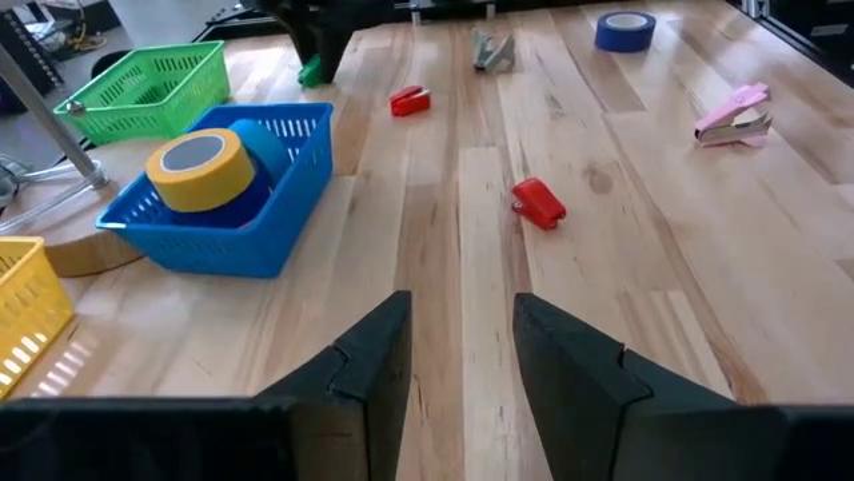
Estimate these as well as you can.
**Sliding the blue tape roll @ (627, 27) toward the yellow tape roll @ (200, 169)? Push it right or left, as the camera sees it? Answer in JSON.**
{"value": "left"}

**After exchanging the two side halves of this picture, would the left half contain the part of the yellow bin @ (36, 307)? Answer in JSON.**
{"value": "no"}

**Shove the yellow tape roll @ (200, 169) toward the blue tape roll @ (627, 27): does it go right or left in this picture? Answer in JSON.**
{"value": "right"}

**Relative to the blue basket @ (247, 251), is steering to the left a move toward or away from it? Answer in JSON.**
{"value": "toward"}

